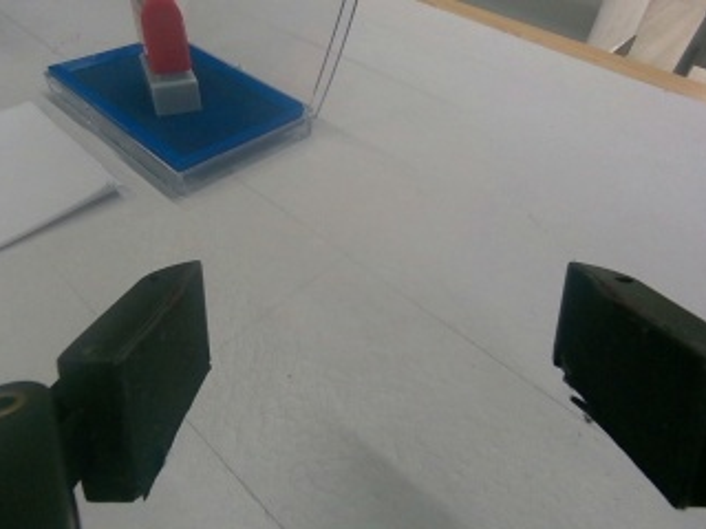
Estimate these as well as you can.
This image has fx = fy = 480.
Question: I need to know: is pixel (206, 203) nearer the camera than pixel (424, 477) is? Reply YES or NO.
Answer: NO.

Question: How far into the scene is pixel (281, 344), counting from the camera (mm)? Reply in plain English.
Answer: I'd say 177 millimetres.

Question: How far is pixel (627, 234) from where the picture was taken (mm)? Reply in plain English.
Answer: 240 millimetres or so.

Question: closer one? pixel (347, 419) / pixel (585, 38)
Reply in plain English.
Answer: Pretty sure it's pixel (347, 419).

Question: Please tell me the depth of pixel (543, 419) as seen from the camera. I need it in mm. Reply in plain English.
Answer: 167 millimetres from the camera.

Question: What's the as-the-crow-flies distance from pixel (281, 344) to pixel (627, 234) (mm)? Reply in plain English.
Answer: 180 millimetres or so.

